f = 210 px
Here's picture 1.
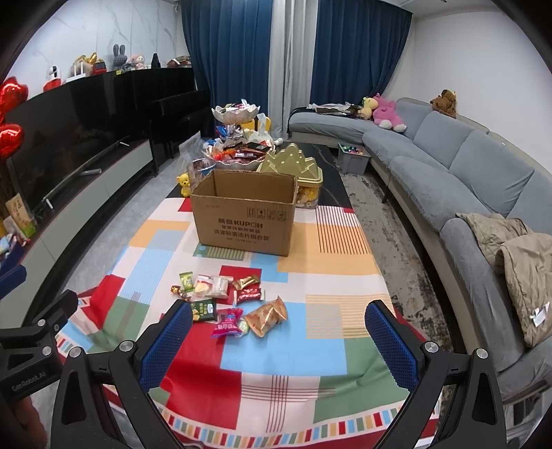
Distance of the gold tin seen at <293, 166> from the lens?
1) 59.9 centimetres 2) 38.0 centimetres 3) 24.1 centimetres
1
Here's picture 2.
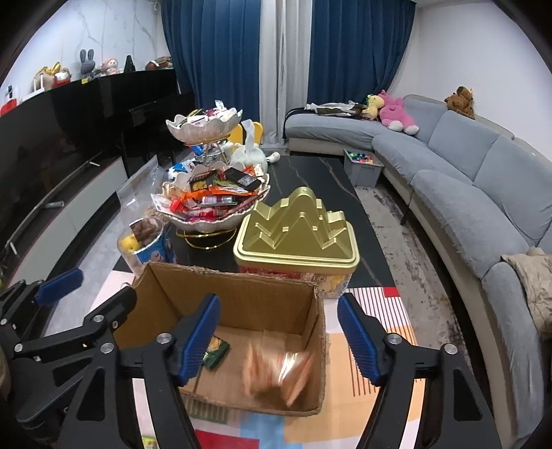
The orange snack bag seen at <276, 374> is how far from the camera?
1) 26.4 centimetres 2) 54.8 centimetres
1
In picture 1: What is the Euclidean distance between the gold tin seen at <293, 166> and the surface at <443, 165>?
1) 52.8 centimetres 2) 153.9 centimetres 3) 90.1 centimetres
2
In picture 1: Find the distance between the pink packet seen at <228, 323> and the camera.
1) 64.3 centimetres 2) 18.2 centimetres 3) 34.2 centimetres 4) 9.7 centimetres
3
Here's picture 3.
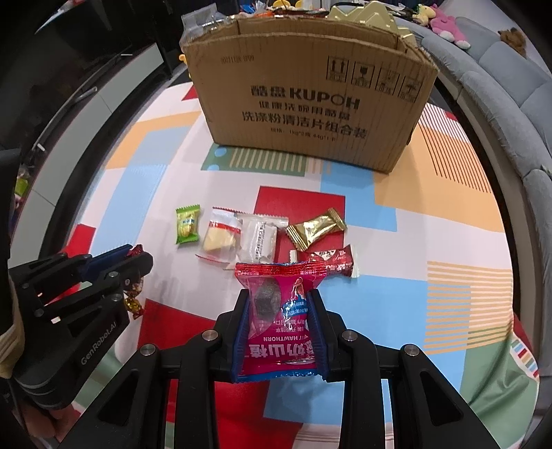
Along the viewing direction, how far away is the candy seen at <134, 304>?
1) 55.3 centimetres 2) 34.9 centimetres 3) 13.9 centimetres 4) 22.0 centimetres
3
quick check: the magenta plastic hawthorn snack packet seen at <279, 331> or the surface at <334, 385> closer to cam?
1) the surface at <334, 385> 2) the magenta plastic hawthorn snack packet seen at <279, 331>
2
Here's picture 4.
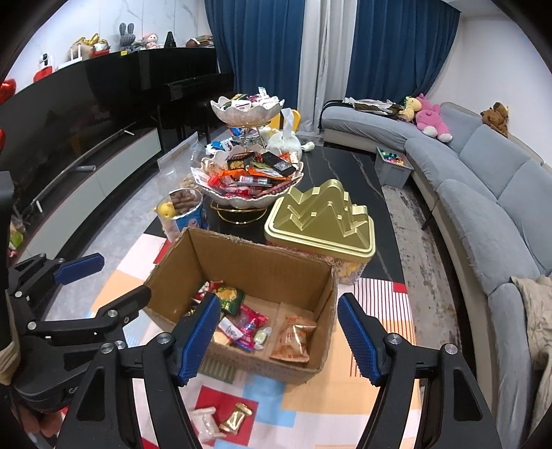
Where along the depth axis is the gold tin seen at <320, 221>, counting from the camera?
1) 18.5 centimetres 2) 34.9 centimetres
2
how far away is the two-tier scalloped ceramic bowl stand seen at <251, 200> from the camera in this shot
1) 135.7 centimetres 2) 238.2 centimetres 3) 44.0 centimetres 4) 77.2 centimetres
3
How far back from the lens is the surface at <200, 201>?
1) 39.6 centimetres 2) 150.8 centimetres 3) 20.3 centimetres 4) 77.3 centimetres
1
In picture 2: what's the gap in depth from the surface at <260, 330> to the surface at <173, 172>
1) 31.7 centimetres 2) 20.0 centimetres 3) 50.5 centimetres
1
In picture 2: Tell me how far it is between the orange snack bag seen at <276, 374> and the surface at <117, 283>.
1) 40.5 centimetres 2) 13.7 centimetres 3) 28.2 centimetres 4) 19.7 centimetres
1
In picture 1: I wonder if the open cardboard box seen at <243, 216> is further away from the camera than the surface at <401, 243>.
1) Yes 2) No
2
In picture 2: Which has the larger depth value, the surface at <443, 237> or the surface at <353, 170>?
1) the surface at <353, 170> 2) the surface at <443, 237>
1
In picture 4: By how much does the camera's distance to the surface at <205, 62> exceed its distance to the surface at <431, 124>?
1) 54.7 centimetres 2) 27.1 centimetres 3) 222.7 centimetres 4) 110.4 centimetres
2
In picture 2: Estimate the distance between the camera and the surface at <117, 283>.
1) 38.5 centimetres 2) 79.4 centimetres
1
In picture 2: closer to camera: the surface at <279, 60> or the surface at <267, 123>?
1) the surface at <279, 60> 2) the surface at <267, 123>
1
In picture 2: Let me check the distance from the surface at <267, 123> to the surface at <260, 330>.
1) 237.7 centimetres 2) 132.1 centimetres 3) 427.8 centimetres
1
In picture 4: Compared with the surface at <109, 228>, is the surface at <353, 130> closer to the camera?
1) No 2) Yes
1
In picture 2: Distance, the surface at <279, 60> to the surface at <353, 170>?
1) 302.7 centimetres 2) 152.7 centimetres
2
